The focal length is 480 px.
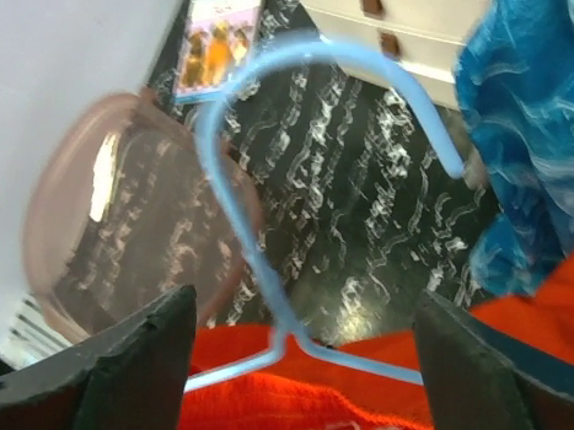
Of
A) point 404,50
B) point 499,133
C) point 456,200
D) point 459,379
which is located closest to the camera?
point 459,379

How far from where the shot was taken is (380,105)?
68.9 cm

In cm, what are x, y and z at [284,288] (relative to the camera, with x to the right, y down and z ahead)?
(-0.3, 10.4, 68.0)

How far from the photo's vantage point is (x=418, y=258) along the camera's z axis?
23.79 inches

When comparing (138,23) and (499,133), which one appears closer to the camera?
(499,133)

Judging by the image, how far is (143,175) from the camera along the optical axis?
0.861 meters

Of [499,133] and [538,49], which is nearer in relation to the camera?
[538,49]

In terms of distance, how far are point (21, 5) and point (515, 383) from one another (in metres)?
0.906

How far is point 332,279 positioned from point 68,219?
0.479m

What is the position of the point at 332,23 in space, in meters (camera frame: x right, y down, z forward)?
(0.057, -0.236, 0.602)

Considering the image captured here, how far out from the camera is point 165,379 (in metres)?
0.114

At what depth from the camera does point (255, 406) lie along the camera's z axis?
24.9 cm

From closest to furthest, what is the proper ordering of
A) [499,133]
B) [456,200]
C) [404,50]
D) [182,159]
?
[499,133], [404,50], [456,200], [182,159]

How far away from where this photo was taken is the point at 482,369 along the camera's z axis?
0.084 m

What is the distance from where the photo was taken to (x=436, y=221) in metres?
0.607

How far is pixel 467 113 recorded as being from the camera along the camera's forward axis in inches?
12.60

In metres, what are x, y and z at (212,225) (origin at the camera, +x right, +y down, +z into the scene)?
(-0.117, 0.017, 0.764)

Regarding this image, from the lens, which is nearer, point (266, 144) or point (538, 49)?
point (538, 49)

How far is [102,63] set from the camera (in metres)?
0.915

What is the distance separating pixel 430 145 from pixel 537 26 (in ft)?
1.372

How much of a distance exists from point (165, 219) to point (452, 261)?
0.470 meters

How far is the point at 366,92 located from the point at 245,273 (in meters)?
0.319

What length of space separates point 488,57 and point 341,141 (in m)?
0.441
